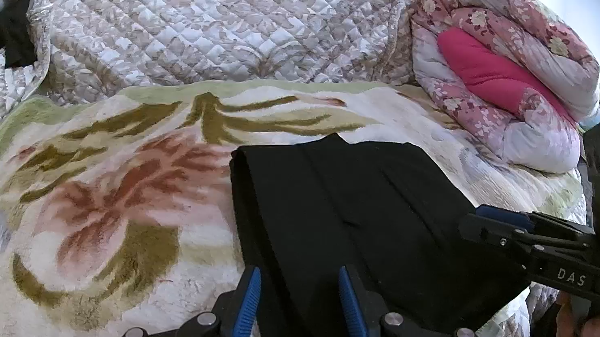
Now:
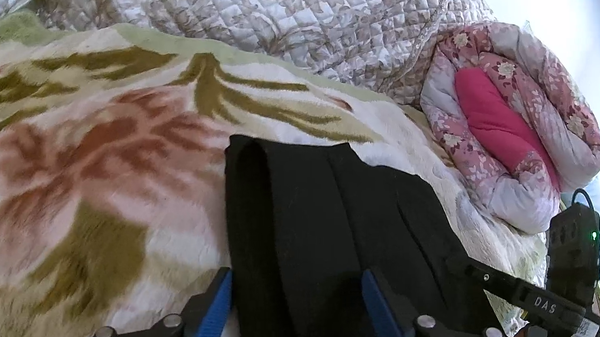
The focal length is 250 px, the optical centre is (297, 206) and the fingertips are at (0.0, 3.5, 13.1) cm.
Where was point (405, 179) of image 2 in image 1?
[390, 148]
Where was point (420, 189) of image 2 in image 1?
[408, 154]
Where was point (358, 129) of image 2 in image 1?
[348, 119]
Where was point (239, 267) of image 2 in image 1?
[245, 243]
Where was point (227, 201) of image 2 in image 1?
[234, 199]
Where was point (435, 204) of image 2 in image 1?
[426, 165]
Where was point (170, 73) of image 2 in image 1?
[178, 118]
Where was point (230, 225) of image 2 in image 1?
[237, 214]
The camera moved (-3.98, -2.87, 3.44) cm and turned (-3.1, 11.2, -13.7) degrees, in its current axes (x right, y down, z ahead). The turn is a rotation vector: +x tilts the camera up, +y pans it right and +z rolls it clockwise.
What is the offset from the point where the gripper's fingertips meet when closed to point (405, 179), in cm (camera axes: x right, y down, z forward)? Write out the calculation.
Same point in image 1: (390, 148)
Lens distortion: small
Without the rotation = (390, 148) rotated by (3.1, -11.2, 13.7) degrees = (351, 154)
Shift in x = 351 − 405 = -54 px
Pixels from centre = 351 − 297 = 54 px
Depth = (focal length × move right − pixels from centre × move ahead) ÷ shift = (250 × (-3.98) − 54 × 3.44) ÷ (-54) = (-995 − 185.76) ÷ (-54) = -1180.76 ÷ (-54) = 21.9 cm
Right of the camera ≈ 10.2 cm
Down from the camera ≈ -2.6 cm
From the fingertips = (right, down, depth) − fingertips = (10.2, -2.6, 21.9) − (0.0, 3.5, 13.1) = (10.2, -6.1, 8.8) cm
Would closing now pinch that exact spot? no
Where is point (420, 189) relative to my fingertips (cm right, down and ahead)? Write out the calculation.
Same point in image 1: (408, 154)
Lens distortion: small
Without the rotation = (408, 154) rotated by (3.1, -11.2, 13.7) degrees = (365, 165)
Shift in x = 365 − 420 = -55 px
Pixels from centre = 365 − 297 = 68 px
Depth = (focal length × move right − pixels from centre × move ahead) ÷ shift = (250 × (-3.98) − 68 × 3.44) ÷ (-55) = (-995 − 233.92) ÷ (-55) = -1228.92 ÷ (-55) = 22.3 cm
Right of the camera ≈ 12.1 cm
Down from the camera ≈ -1.7 cm
From the fingertips = (right, down, depth) − fingertips = (12.1, -1.7, 22.3) − (0.0, 3.5, 13.1) = (12.1, -5.2, 9.2) cm
Would closing now pinch that exact spot? no
